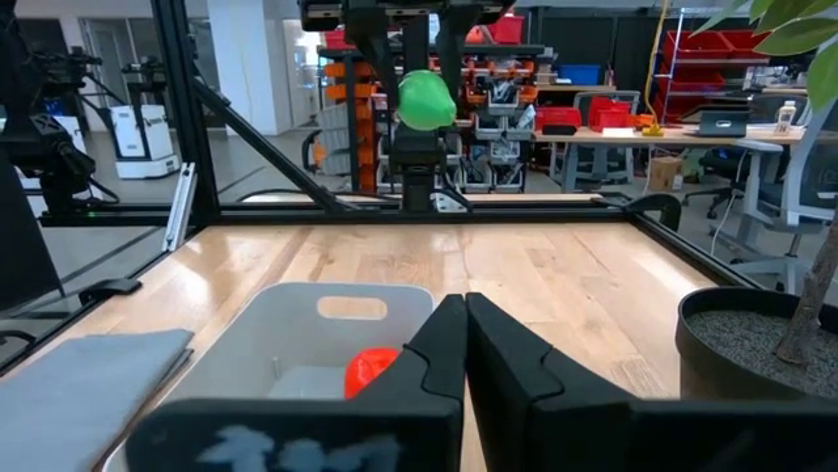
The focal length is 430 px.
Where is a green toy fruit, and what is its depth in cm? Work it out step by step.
Pixel: (426, 104)
Endpoints: (426, 70), (426, 130)
Size in pixels = 130 - 70 = 60 px
True size ≈ 5.0 cm
Depth = focal length · true size / size in pixels = 430 · 5.0 / 60 = 35.8 cm
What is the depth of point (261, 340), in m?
0.324
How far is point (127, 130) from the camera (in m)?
3.503
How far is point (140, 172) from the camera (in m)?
3.565
